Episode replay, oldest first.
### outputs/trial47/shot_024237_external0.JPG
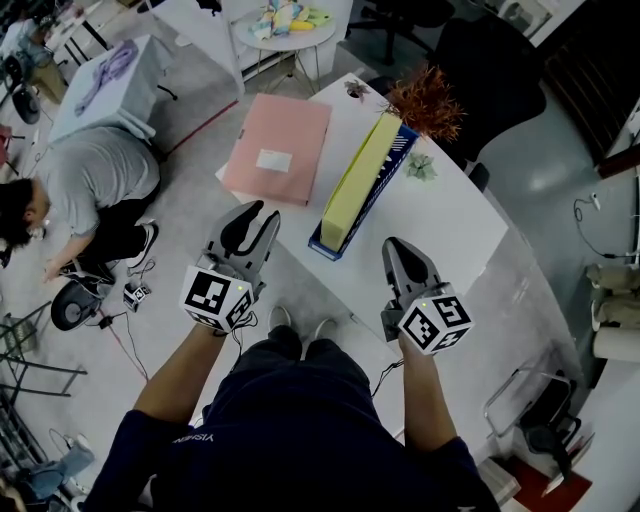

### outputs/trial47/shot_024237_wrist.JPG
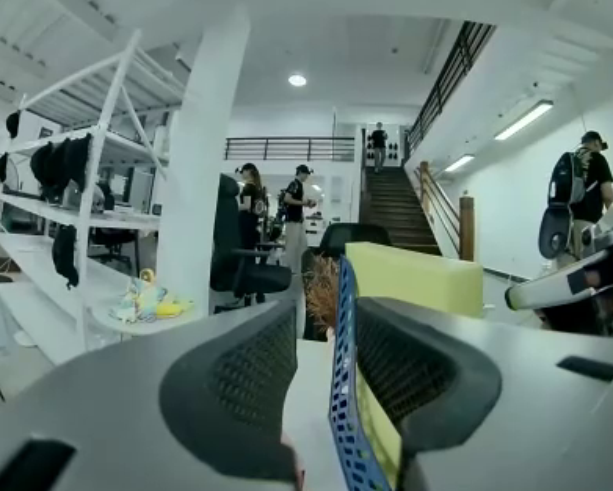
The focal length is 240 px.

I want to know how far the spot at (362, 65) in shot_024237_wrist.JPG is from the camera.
Around 5.70 metres.

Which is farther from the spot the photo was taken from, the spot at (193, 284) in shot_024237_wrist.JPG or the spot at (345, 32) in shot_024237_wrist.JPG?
The spot at (345, 32) in shot_024237_wrist.JPG.

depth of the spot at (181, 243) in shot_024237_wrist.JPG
Around 1.27 metres.

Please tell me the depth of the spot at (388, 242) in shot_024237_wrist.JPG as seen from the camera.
Around 1.08 metres.

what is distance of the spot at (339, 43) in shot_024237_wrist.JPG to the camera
Around 4.80 metres.

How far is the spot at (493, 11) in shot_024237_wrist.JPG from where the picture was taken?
Around 0.84 metres.

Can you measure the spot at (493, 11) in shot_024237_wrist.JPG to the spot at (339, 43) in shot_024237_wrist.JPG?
Around 5.51 metres.

